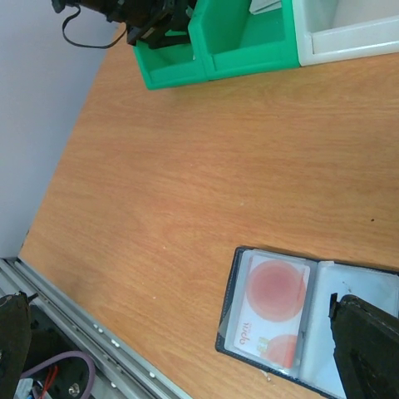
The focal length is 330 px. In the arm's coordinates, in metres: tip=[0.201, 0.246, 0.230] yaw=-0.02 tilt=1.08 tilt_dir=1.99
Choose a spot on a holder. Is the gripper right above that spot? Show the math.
Holder: pixel (367, 279)
Spot straight below the gripper: (357, 344)
Gap right in the picture ~ 0.019 m
Gap up in the picture ~ 0.045 m
Picture right, in the arm's axes = (cos(yaw), sin(yaw)) = (cos(-0.02), sin(-0.02)) = (1.000, -0.020)
Picture up, in the arm's axes = (-sin(yaw), cos(yaw)) = (0.020, 1.000)
Move = gap right * picture right + gap up * picture up = 0.019 * (1.000, -0.020) + 0.045 * (0.020, 1.000) = (0.020, 0.045) m
New position = tip + move = (0.201, 0.246) + (0.020, 0.045) = (0.221, 0.291) m
Distance to move = sqrt(0.020**2 + 0.045**2) = 0.049 m
Lined up (within 0.02 m)? 0.049 >= 0.02, so no
